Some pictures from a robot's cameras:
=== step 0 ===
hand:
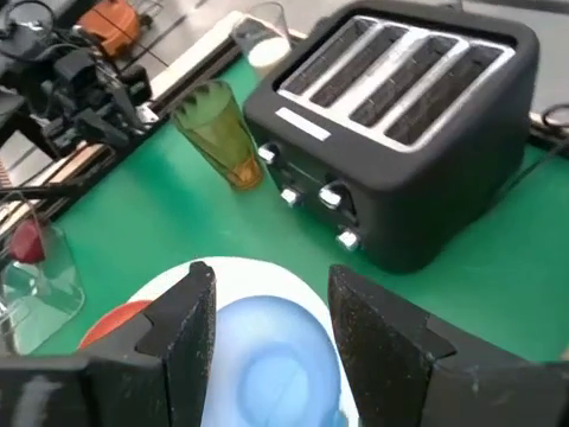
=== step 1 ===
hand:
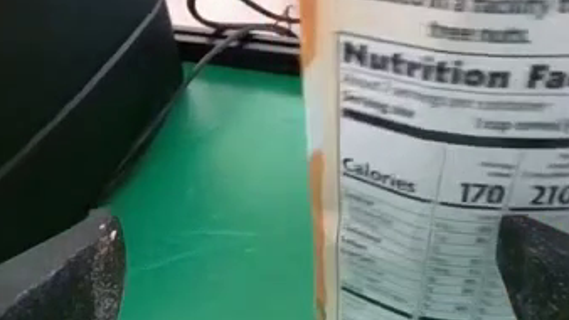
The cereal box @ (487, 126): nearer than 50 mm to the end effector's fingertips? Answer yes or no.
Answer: yes
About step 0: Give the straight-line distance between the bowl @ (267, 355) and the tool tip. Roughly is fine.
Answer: about 373 mm
